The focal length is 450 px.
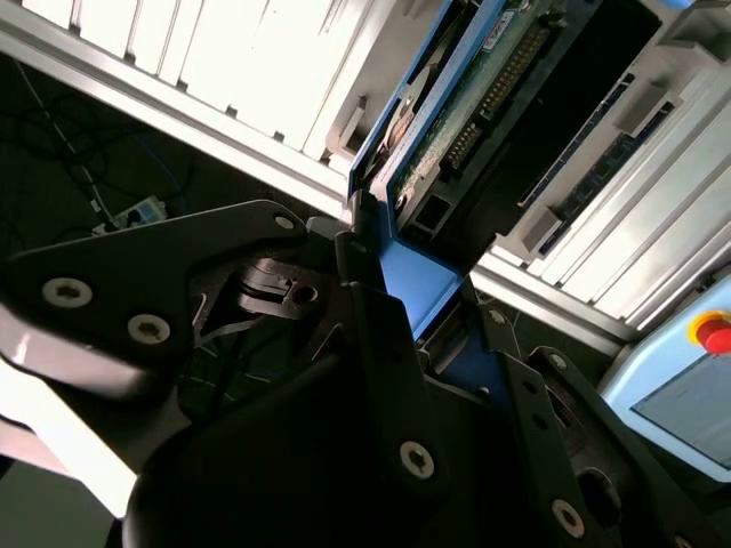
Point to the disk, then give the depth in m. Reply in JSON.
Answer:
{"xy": [456, 104], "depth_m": 0.131}

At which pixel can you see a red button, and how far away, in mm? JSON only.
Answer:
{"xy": [713, 332], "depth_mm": 371}

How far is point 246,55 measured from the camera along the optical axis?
1.067 ft

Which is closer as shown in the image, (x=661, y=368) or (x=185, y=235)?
(x=185, y=235)

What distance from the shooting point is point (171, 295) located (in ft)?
0.246

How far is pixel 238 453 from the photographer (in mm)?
62

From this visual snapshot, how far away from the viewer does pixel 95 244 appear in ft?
0.251

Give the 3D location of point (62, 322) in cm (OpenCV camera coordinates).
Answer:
(-4.2, 0.7, 6.2)

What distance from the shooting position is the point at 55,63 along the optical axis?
32.7 centimetres

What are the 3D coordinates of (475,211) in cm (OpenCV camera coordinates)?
(2.9, -1.6, 11.9)

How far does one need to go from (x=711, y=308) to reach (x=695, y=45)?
0.221 m

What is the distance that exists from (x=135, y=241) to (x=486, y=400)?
0.076m

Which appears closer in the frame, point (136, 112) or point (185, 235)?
point (185, 235)

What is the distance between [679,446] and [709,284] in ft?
0.636

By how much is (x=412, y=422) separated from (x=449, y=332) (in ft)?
0.206

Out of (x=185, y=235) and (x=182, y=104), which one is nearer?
(x=185, y=235)

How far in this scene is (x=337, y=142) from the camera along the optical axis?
0.349 metres

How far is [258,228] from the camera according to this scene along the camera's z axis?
0.336ft

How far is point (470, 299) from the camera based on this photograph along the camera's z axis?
0.131m
